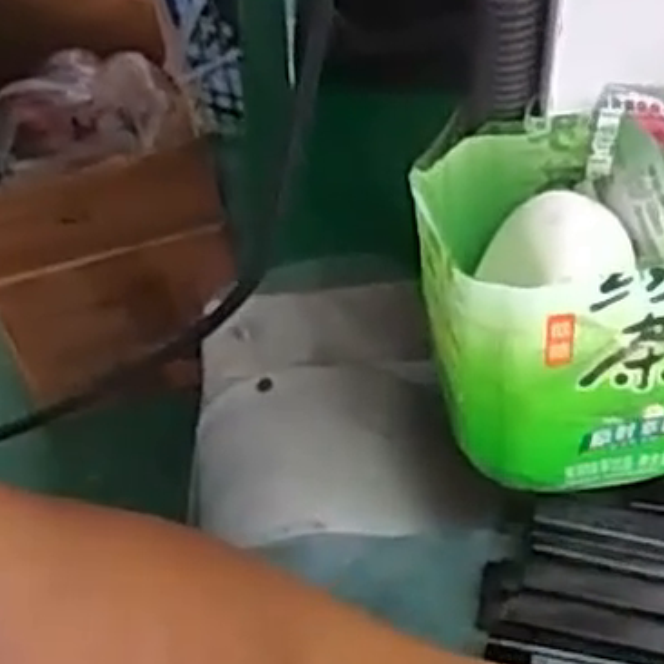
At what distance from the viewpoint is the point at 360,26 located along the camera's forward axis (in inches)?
20.78

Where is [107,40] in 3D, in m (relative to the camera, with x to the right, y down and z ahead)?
(-0.254, -0.330, 1.369)

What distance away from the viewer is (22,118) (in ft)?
4.404

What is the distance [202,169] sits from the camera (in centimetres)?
106.3

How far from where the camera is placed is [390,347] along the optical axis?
0.459 metres

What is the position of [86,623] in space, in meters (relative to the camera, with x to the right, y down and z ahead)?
(-0.072, 0.086, 0.344)

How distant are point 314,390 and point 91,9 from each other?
1019 mm

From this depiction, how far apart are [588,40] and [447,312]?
0.086 m

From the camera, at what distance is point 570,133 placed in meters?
0.359

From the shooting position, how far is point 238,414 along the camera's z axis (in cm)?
45.4

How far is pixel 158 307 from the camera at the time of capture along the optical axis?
1.218 m

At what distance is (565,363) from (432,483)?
4.71 inches

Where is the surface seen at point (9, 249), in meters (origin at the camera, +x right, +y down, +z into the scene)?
(-0.299, -0.076, 1.108)

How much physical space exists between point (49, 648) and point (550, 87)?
220mm

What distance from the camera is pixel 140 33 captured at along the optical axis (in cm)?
136.6

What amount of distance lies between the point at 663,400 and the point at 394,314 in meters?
0.151

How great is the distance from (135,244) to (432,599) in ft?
2.620

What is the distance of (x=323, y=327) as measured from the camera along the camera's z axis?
1.542ft
